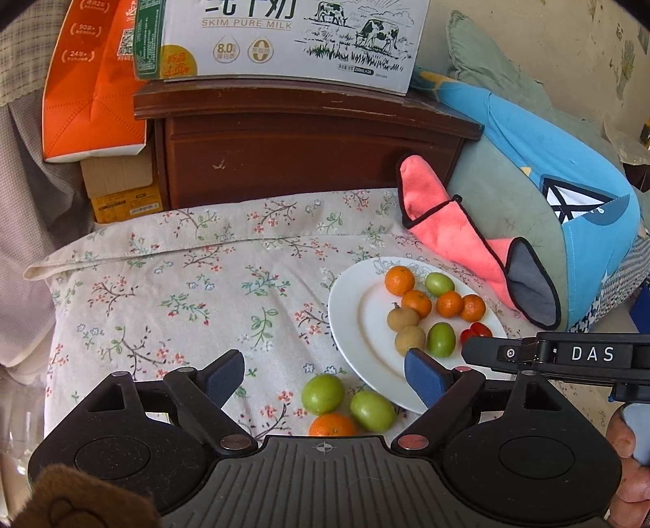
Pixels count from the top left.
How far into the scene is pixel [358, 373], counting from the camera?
22.6cm.
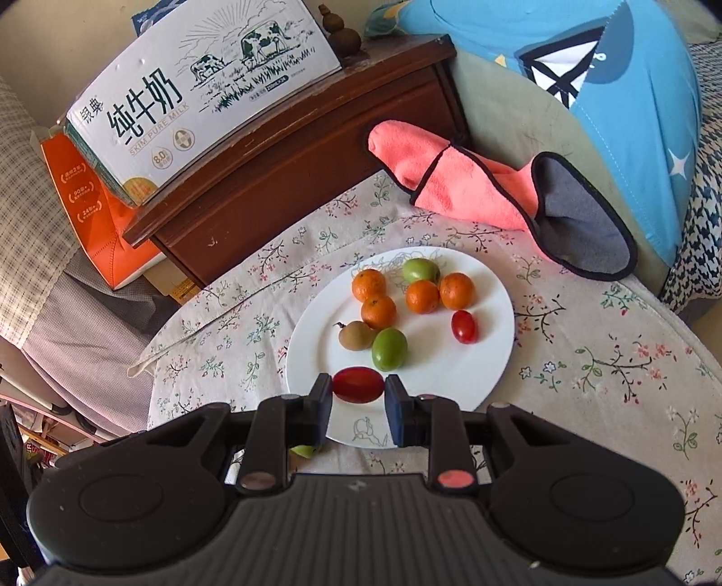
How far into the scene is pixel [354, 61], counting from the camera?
37.5cm.
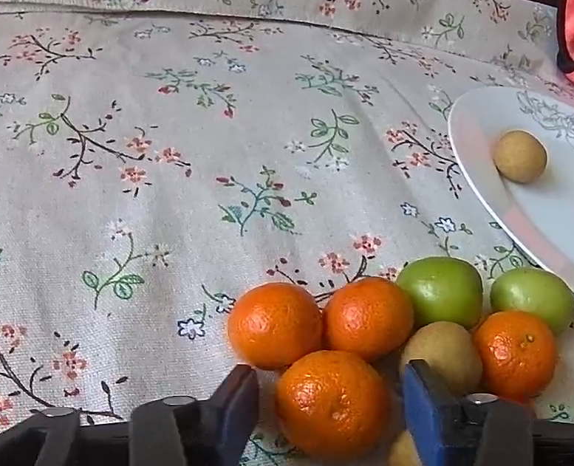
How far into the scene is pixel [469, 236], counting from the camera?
24.2cm.
